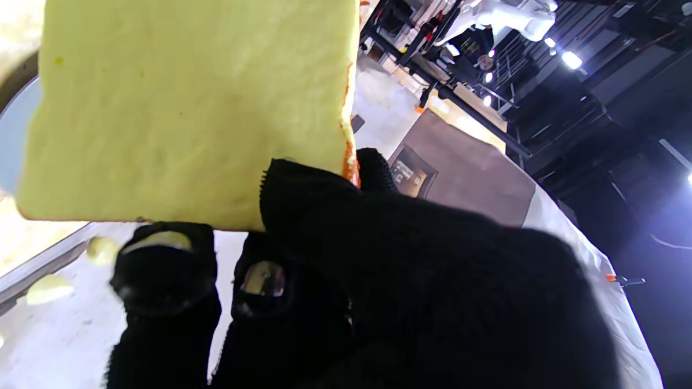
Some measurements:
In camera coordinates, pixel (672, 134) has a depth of 112 inches.
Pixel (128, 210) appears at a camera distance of 4 inches.
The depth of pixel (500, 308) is 2 inches.
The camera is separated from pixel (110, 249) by 18 inches.
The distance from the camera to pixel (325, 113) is 4 inches.
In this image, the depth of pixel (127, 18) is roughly 4 inches.
